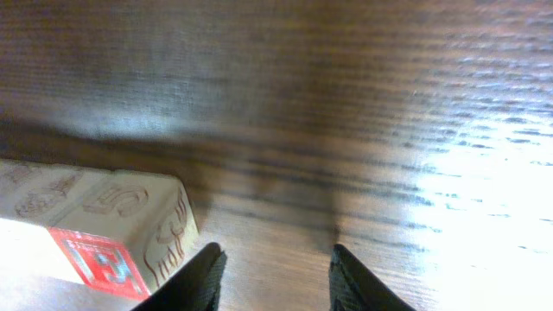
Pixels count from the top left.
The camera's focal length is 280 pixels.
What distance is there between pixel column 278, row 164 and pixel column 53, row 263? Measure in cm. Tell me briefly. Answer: roughly 8.6 centimeters
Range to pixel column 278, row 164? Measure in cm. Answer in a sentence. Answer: Pixel column 278, row 164 sits about 8.7 centimeters away.
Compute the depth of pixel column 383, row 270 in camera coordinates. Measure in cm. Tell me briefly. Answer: Approximately 9.8 centimeters.
